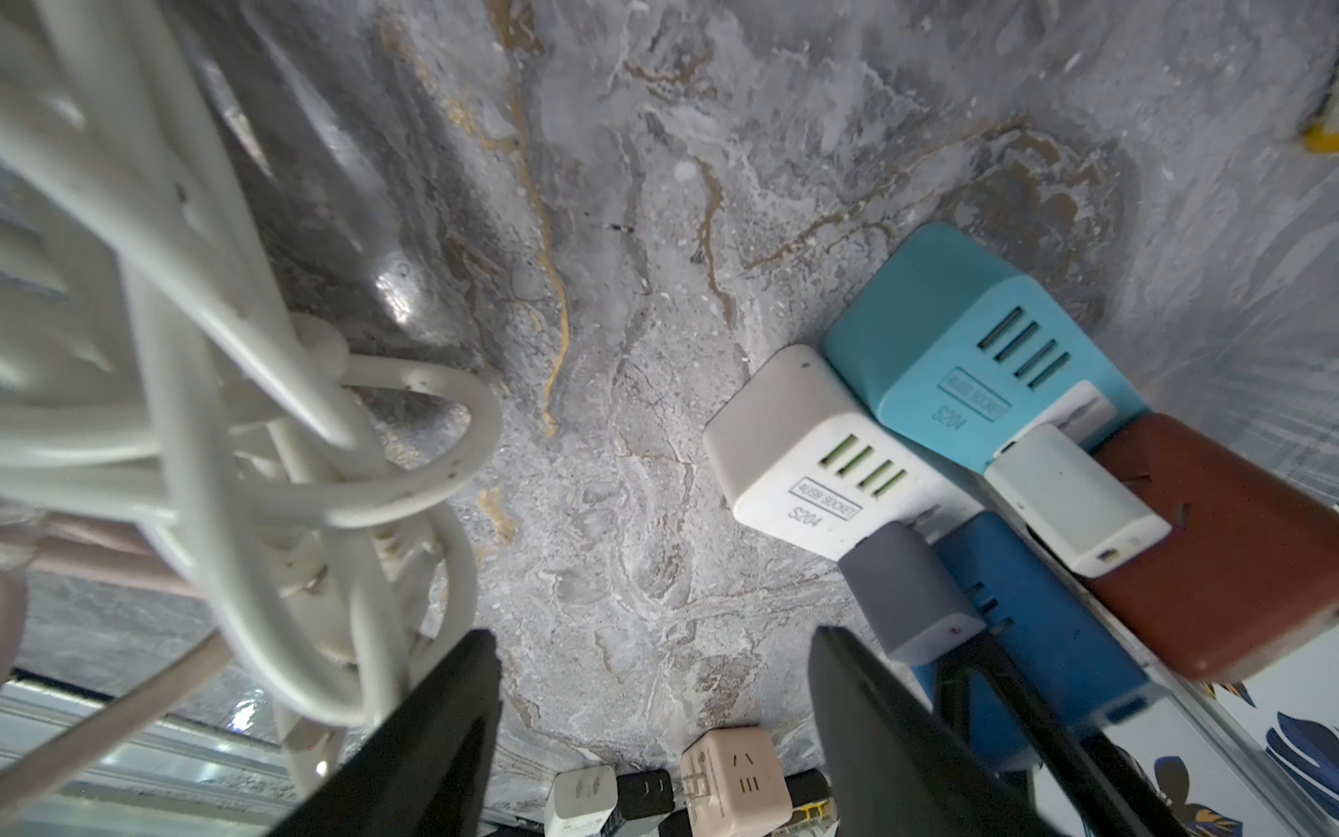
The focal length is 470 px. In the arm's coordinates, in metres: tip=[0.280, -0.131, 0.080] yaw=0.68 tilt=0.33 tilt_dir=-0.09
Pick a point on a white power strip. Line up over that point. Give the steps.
White power strip: pixel (816, 475)
Where the gripper would land: (605, 414)
Gap right in the picture ~ 0.059 m
Gap up in the picture ~ -0.009 m
Picture right, in the arm's axes = (cos(yaw), sin(yaw)) = (cos(0.68), sin(0.68)) = (0.778, 0.629)
Picture up, in the arm's axes = (-sin(yaw), cos(yaw)) = (-0.629, 0.778)
Move = gap right * picture right + gap up * picture up = 0.059 * (0.778, 0.629) + (-0.009) * (-0.629, 0.778) = (0.052, 0.030) m
Target = tip + move = (0.280, -0.131) + (0.052, 0.030) = (0.332, -0.101) m
Length of the move = sqrt(0.052**2 + 0.030**2) = 0.060 m
Lined up before the move (within 0.02 m)? 0.060 >= 0.02, so no
